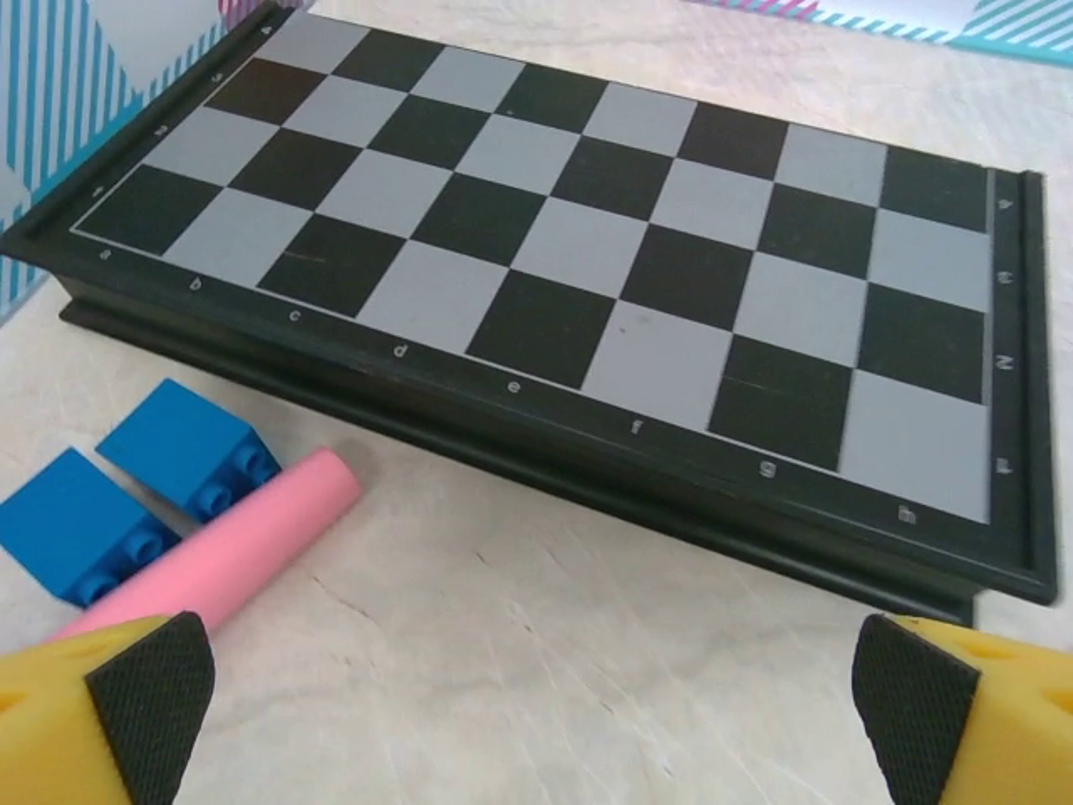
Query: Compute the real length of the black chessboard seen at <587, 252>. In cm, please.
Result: Approx. 35.2 cm.
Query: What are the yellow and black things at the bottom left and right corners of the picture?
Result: They look like the fingers of the gripper, yellow with dark pads.
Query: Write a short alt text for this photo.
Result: Folded chessboard and toys on a marbled surface
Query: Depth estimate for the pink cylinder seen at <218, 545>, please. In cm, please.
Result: Approx. 19.3 cm.
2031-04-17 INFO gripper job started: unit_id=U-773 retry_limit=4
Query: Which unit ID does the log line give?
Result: The log line gives the unit ID as U-773.
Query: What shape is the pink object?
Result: It is a long, rounded cylinder.
